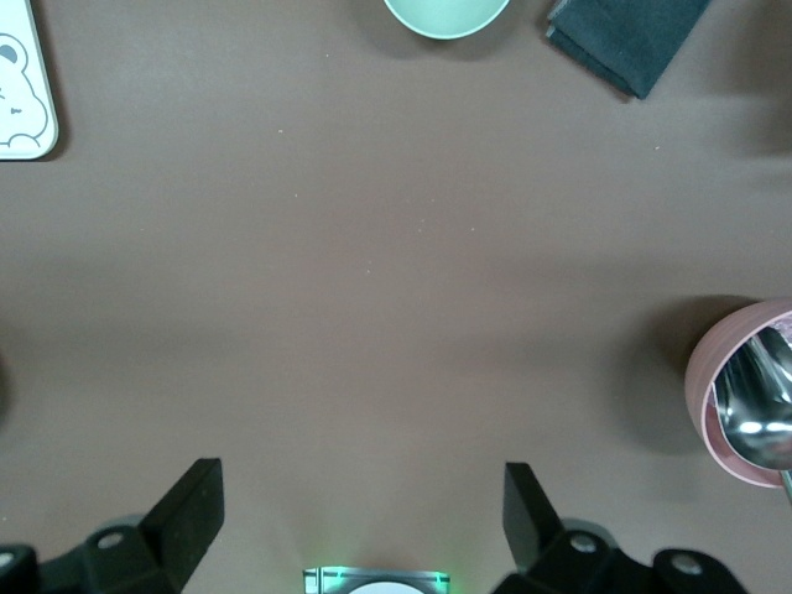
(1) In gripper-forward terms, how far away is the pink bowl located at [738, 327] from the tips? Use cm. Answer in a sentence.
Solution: Counting only the direction the gripper points, the pink bowl located at [738, 327] is ahead of the jaw tips by 28.2 centimeters.
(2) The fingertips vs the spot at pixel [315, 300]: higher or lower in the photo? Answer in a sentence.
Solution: In the photo, the fingertips appear lower than the spot at pixel [315, 300].
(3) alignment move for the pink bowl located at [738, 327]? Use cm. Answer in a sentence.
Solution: The sideways and vertical offset from the gripper's axis to the pink bowl located at [738, 327] is 33.3 centimeters right and 0.0 centimeters up.
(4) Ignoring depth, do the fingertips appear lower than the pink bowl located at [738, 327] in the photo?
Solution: Yes.
